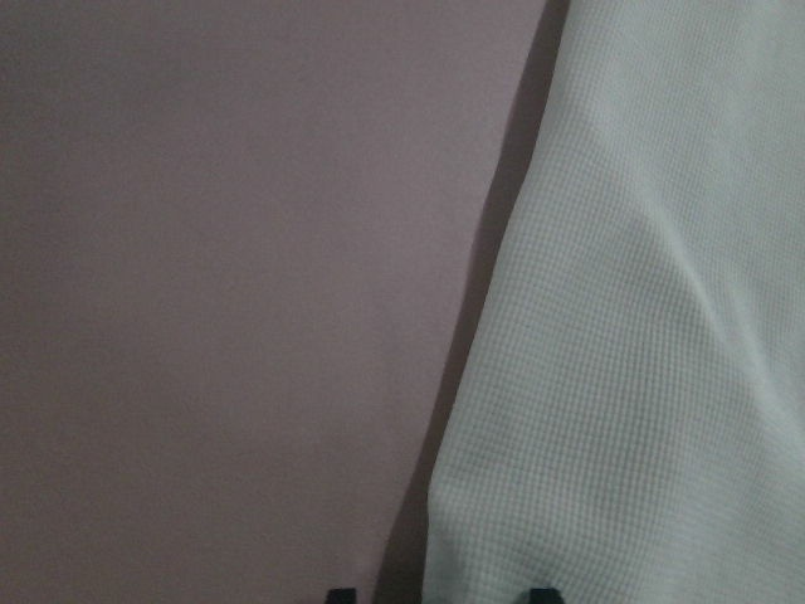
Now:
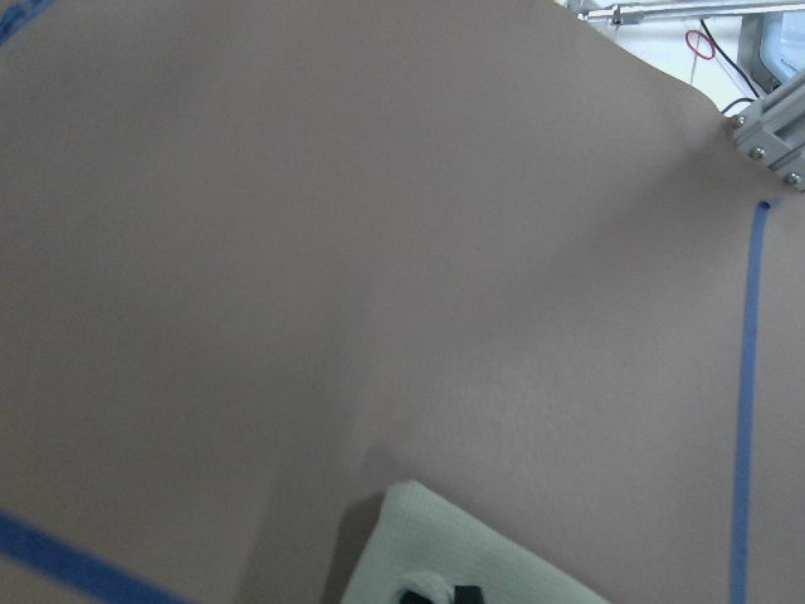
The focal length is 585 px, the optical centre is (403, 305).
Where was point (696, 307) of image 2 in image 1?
out of view
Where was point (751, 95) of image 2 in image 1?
out of view
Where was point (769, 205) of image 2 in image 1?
out of view
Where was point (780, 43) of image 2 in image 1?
out of view
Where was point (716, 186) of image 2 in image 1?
out of view
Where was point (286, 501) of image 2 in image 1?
out of view
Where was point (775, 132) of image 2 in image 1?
out of view
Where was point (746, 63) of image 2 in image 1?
out of view
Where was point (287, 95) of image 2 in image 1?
out of view
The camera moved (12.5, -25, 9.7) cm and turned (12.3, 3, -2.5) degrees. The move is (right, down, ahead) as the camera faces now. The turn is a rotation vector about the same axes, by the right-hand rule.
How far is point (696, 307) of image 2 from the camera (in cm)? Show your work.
Match in image 1: out of view, so can't triangulate
Estimated depth ~ 33.2 cm
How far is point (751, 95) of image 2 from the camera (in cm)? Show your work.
Match in image 1: out of view, so can't triangulate
Estimated depth ~ 66.1 cm
